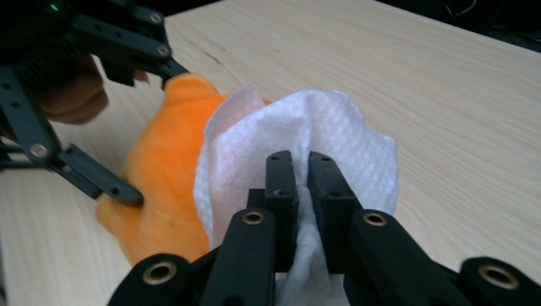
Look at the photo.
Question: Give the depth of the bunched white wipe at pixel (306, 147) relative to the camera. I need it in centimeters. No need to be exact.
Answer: 11 cm

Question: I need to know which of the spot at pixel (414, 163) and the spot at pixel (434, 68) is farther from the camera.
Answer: The spot at pixel (434, 68)

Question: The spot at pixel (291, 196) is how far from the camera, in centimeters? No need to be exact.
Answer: 7 cm

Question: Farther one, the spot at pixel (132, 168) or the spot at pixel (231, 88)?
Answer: The spot at pixel (231, 88)

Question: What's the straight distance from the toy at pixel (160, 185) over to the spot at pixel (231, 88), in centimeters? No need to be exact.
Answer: 22 cm

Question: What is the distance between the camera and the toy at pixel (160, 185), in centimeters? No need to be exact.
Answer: 13 cm

